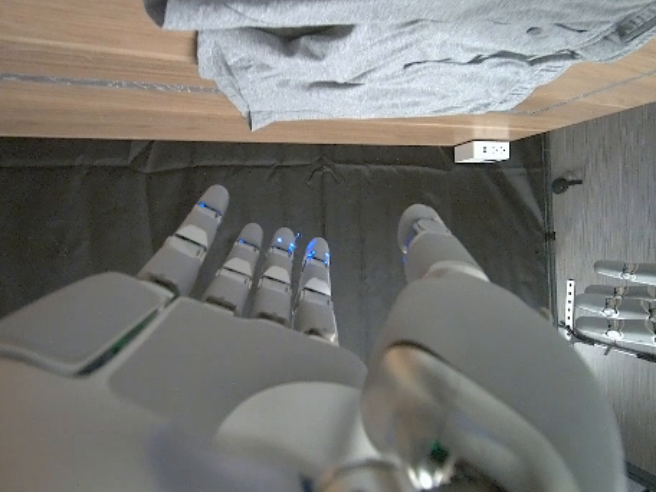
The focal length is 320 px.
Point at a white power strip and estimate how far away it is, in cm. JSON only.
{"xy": [482, 151], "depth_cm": 91.4}
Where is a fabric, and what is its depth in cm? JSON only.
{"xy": [28, 213], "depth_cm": 61.2}
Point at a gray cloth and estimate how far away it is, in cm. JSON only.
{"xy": [325, 45], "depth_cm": 30.9}
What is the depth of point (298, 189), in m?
0.773
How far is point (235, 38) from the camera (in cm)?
29.1
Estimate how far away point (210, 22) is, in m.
0.249
